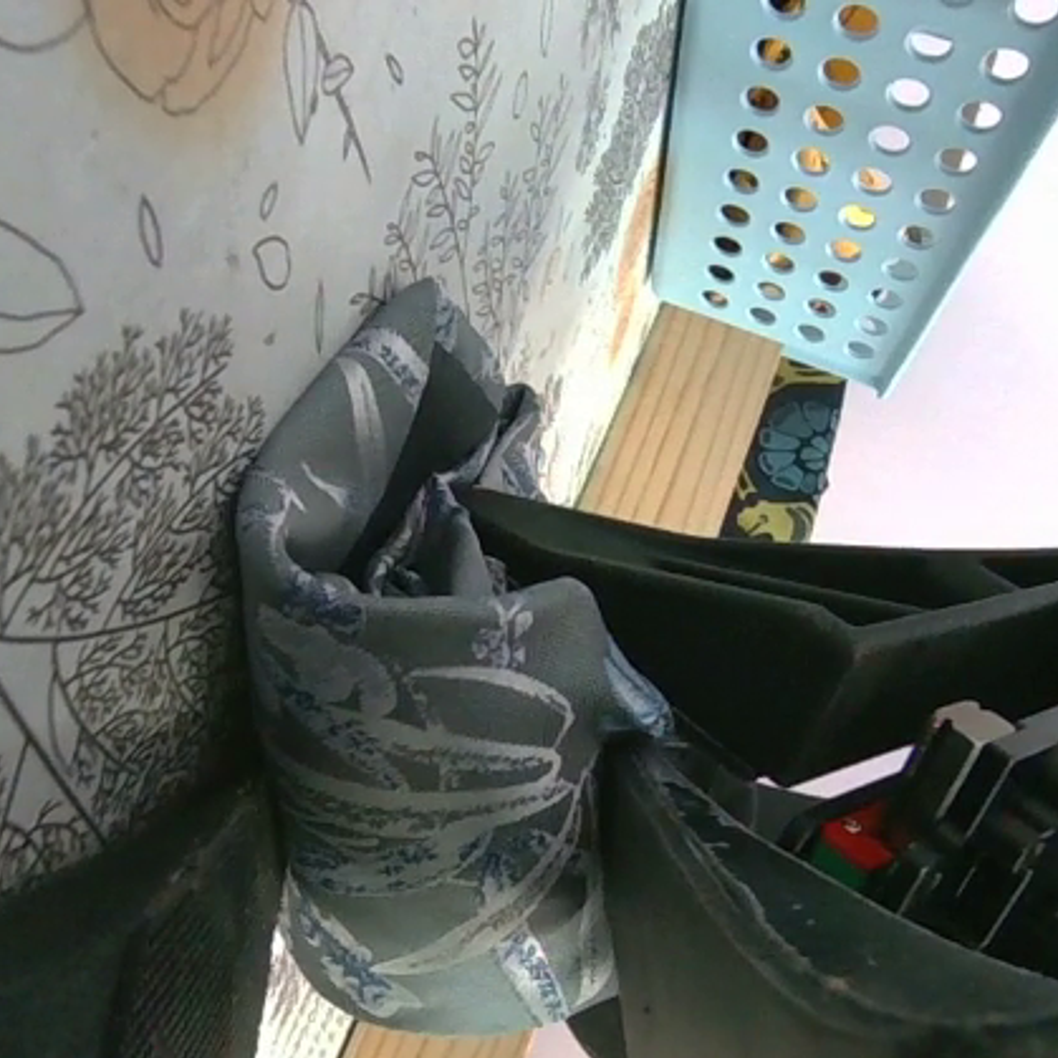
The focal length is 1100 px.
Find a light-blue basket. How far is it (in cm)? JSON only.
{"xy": [864, 112], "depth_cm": 24.5}
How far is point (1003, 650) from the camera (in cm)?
14.8
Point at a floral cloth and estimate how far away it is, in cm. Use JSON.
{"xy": [448, 688], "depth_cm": 11.3}
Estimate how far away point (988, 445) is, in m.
0.64
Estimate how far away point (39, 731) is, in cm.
9.2
